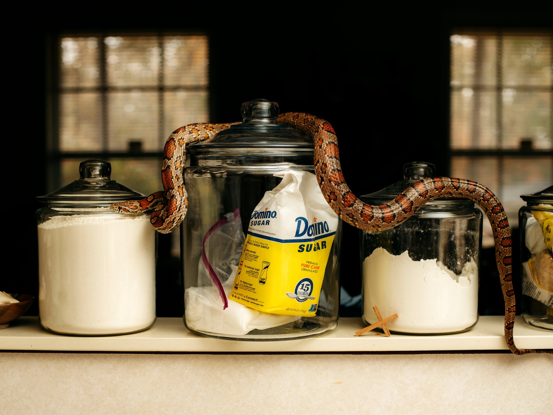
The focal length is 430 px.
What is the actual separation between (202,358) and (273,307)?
0.17m

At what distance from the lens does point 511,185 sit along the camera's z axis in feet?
3.32

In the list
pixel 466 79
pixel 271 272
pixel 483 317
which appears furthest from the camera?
pixel 466 79

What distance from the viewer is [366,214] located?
689 millimetres

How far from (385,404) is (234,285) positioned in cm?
33

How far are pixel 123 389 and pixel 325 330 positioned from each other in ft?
1.18

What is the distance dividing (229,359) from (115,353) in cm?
19

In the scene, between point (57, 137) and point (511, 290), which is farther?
point (57, 137)

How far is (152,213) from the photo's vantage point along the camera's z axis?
0.75 m

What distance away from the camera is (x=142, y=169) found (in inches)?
41.1

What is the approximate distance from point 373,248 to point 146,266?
399 mm

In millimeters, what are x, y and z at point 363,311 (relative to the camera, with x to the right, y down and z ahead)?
(160, 190, 790)

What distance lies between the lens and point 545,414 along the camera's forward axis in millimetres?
742

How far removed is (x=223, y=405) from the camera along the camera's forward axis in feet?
2.43

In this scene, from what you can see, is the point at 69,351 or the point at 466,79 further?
the point at 466,79

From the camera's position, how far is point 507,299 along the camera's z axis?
73cm

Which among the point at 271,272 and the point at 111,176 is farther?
the point at 111,176

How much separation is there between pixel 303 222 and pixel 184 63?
565 mm

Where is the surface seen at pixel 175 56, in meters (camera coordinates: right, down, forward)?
(-0.24, -0.36, 1.03)

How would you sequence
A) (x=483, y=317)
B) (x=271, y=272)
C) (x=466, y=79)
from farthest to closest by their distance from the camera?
(x=466, y=79), (x=483, y=317), (x=271, y=272)

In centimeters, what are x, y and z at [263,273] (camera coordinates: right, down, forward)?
(-2, 10, 67)

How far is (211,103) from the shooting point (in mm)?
1019

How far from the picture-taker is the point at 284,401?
2.44ft
